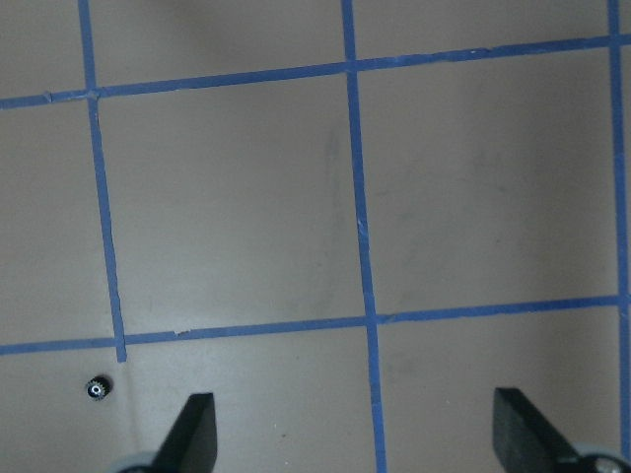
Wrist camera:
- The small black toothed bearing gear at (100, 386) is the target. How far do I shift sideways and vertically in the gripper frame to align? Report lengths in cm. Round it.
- Left: 22cm; down: 12cm.
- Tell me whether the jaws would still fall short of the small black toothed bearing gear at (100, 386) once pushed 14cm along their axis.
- Yes.
